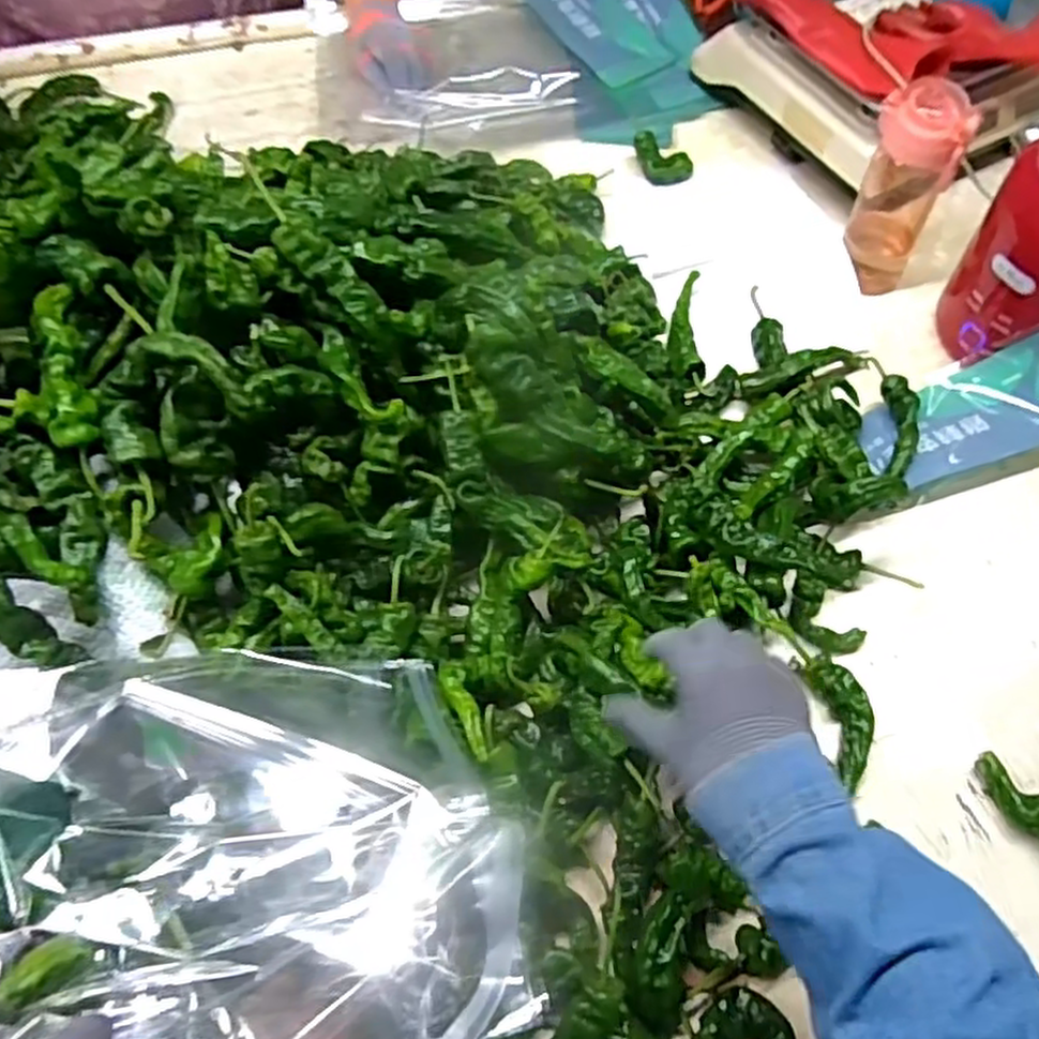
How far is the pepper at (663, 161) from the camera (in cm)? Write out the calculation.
Opposite edges: (633, 140), (692, 176)
Physical span ≈ 7.5 cm
Span in the image = √((692 - 633)² + (176 - 140)²) = 69 px
Focal length ≈ 810 px
Depth = focal length × physical span / span in the image = 810 × 7.5 / 69 = 88.0 cm
